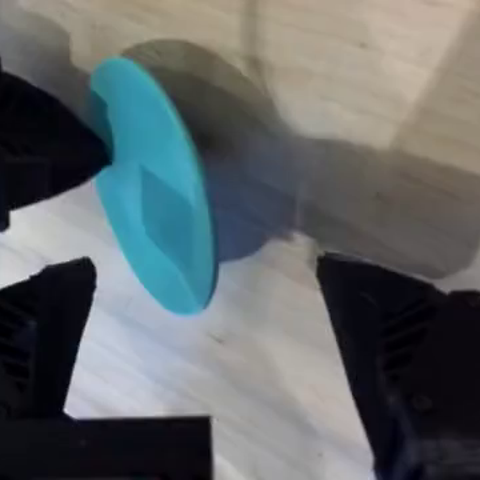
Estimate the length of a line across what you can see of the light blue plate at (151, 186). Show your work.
Physical span ≈ 11.1 cm
Edges: (127, 60), (174, 313)
Apparent span = √((174 - 127)² + (313 - 60)²) = 257 px
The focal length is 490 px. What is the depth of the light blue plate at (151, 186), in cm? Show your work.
Distance = focal length × physical span / apparent span = 490 × 11.1 / 257 = 21.2 cm
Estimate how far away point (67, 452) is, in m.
0.095
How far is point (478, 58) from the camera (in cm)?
15.0
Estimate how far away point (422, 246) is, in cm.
19.4
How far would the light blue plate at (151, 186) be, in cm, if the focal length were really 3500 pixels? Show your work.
Distance = focal length × physical span / apparent span = 3500 × 11.1 / 257 = 151.2 cm
